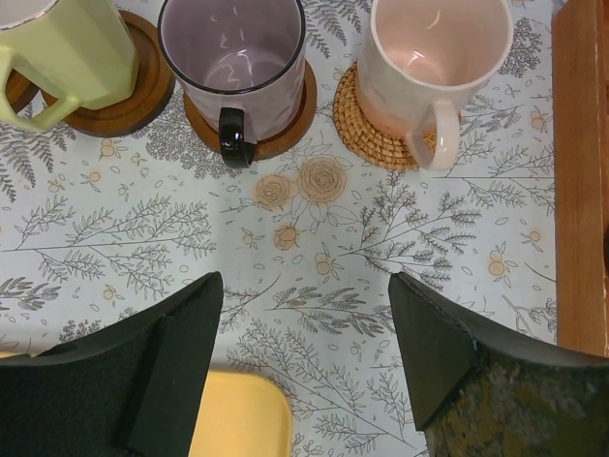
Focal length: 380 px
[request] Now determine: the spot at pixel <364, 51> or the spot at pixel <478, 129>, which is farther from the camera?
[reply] The spot at pixel <478, 129>
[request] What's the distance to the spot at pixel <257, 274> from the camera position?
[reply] 11.7in
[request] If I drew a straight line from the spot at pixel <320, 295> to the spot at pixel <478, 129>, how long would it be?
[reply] 7.6in
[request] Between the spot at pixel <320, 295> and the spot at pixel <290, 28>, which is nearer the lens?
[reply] The spot at pixel <290, 28>
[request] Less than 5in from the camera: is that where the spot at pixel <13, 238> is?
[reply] Nope
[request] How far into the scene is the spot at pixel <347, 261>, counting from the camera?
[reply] 11.8in
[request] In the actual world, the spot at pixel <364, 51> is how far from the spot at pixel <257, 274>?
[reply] 7.0in
